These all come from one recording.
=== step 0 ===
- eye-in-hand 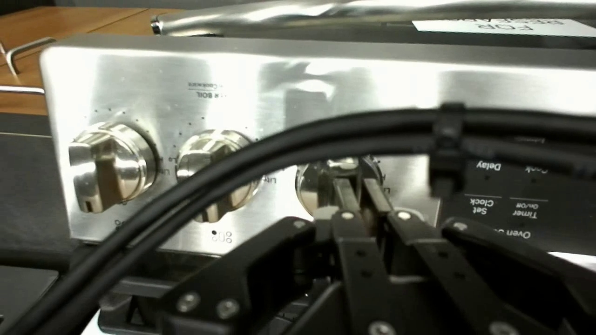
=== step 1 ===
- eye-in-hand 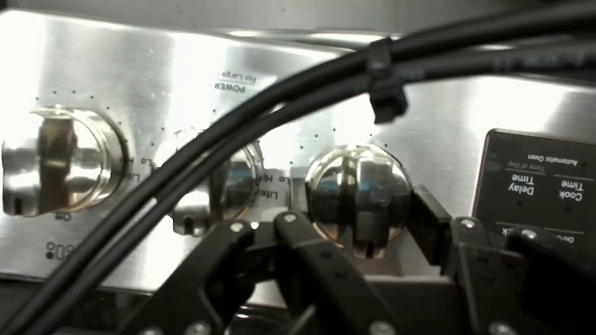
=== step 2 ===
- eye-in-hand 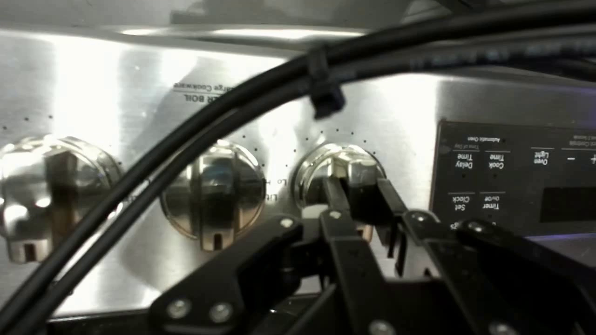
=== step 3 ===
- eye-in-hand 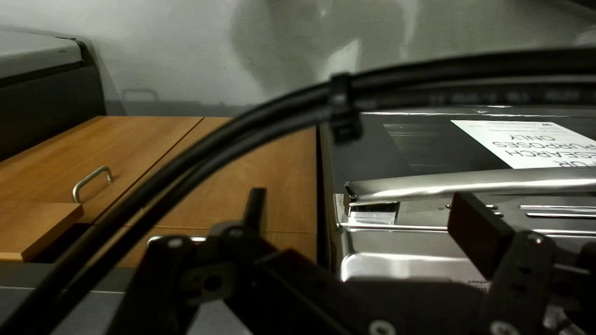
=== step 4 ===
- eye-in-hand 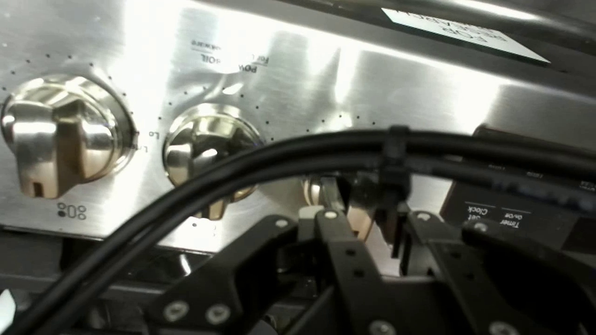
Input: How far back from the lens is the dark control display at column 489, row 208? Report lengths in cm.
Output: 20.9 centimeters
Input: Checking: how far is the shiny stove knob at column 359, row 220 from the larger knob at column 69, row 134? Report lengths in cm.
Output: 13.5 centimeters
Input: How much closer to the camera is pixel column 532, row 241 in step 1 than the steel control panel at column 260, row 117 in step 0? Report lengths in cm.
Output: 8.6 centimeters
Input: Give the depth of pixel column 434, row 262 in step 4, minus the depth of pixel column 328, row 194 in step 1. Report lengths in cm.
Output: -4.8 centimeters
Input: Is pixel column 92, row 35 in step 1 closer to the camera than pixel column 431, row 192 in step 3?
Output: yes
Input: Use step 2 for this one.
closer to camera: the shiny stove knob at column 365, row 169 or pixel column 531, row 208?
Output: the shiny stove knob at column 365, row 169
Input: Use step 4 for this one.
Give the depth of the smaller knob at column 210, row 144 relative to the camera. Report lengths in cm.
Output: 15.0 centimeters
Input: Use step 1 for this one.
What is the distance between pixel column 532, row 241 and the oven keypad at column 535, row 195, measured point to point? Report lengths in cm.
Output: 7.6 centimeters
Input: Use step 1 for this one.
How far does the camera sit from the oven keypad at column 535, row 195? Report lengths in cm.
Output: 17.6 centimeters
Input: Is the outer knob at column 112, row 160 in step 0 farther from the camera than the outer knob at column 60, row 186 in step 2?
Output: yes
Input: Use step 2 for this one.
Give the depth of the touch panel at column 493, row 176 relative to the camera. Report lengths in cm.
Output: 22.7 centimeters
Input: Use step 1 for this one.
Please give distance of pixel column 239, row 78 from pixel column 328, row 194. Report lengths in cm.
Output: 7.3 centimeters
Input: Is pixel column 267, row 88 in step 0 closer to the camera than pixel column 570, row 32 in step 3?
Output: yes
